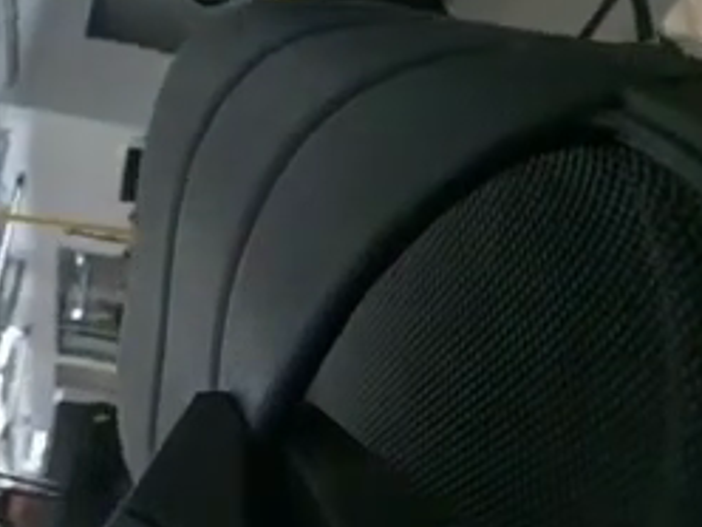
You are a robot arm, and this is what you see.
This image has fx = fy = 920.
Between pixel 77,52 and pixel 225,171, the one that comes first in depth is pixel 225,171.
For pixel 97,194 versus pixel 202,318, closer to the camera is pixel 202,318.
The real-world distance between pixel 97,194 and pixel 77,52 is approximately 32.8 inches.
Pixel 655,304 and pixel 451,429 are 1.1 inches apart.
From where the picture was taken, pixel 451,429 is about 4.7 inches away.
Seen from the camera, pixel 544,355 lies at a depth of 4.5 inches.
